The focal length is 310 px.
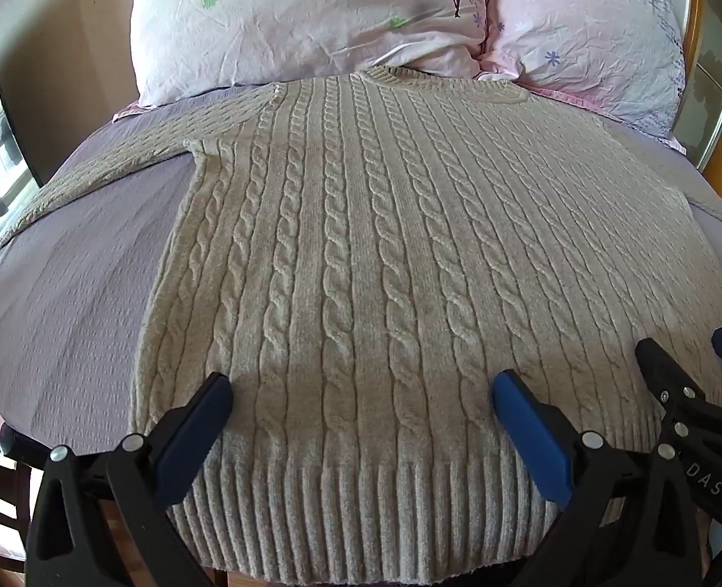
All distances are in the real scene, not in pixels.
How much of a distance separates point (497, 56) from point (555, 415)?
0.456m

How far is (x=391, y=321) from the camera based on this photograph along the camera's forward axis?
124 millimetres

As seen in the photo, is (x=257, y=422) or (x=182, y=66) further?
(x=182, y=66)

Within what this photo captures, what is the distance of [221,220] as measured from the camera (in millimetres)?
158

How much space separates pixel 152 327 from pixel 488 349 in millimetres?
143

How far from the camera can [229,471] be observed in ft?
0.290

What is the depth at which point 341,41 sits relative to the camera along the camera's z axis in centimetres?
27.9

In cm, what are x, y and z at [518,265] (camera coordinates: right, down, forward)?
(7.9, -1.4, 14.1)

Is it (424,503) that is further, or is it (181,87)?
(181,87)

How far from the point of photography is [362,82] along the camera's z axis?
0.983 ft

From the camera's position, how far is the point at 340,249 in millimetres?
147

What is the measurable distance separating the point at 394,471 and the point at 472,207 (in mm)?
143

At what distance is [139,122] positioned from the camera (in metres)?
0.290

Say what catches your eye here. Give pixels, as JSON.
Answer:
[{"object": "beige cable-knit sweater", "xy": [366, 243]}, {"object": "lilac sheet", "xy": [61, 304]}]

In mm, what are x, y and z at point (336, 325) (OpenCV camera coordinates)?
(-10, 13, 123)

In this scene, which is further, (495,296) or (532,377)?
(495,296)

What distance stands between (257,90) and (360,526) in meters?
0.393

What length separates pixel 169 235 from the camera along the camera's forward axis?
15.0cm
